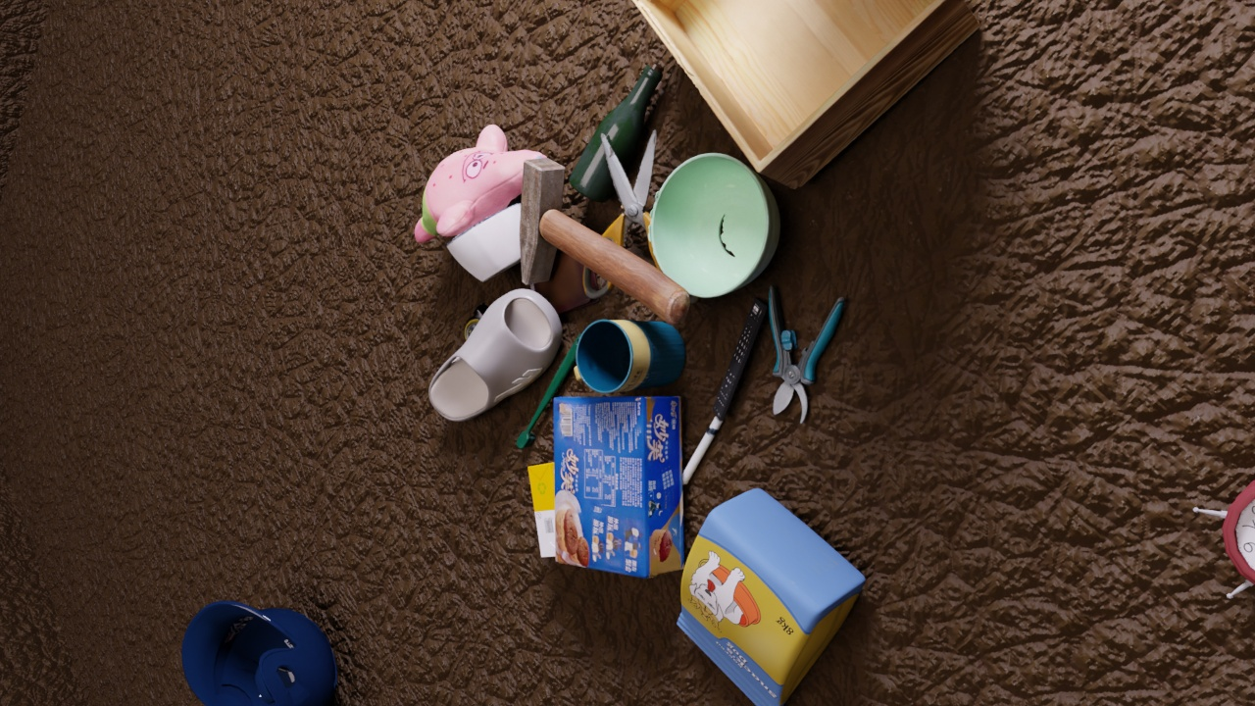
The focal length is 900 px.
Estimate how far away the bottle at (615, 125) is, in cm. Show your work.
Edges: (654, 65), (588, 199)
Actual size across the line of sight: about 17.8 cm
Size in pixels = sqrt((654 - 588)^2 + (199 - 65)^2) = 149 px
Distance from the camera = focal length * actual size / size in pixels = 900 * 17.8 / 149 = 107.5 cm
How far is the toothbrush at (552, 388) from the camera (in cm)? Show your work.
Edges: (581, 336), (517, 447)
Actual size across the line of sight: about 17.0 cm
Size in pixels = sqrt((581 - 517)^2 + (447 - 336)^2) = 128 px
Distance from the camera = focal length * actual size / size in pixels = 900 * 17.0 / 128 = 119.5 cm
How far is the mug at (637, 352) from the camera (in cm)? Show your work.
Edges: (575, 356), (685, 356)
Actual size across the line of sight: about 12.9 cm
Size in pixels = 685 - 575 = 110 px
Distance from the camera = focal length * actual size / size in pixels = 900 * 12.9 / 110 = 105.5 cm
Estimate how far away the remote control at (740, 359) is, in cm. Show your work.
Edges: (764, 300), (714, 418)
Actual size across the line of sight: about 14.2 cm
Size in pixels = sqrt((764 - 714)^2 + (418 - 300)^2) = 128 px
Distance from the camera = focal length * actual size / size in pixels = 900 * 14.2 / 128 = 99.8 cm
